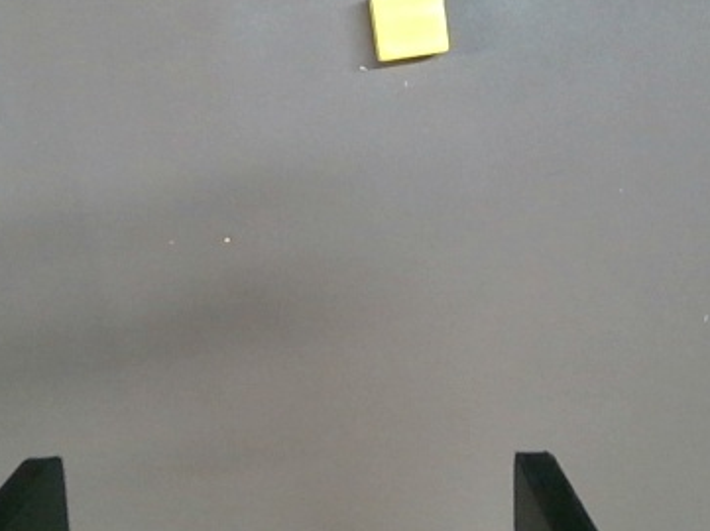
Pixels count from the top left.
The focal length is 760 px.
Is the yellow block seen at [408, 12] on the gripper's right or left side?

right

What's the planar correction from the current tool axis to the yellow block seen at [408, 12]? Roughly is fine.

6 cm to the right and 14 cm up

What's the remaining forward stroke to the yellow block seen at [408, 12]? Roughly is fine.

about 39 cm

